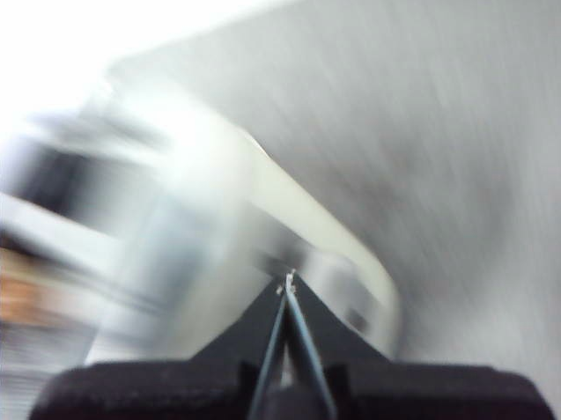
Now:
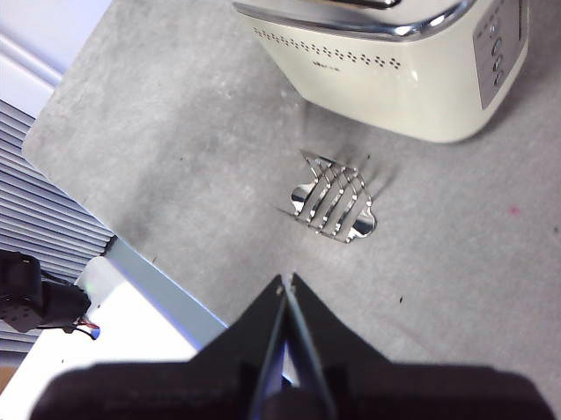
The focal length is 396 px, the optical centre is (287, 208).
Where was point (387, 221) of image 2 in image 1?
out of view
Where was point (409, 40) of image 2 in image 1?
out of view
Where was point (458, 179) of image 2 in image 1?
out of view
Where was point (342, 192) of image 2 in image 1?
out of view
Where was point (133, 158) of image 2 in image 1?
out of view
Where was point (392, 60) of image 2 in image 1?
out of view
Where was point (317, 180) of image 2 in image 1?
out of view
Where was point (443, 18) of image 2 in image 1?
out of view
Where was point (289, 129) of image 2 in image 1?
hidden
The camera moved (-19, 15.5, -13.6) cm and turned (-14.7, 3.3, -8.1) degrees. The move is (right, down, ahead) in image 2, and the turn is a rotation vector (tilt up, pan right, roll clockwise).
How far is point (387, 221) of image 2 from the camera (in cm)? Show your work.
Match in image 1: out of view, so can't triangulate
Depth: about 42.5 cm
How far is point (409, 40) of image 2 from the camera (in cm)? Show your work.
Match in image 1: out of view, so can't triangulate
Depth: about 28.1 cm
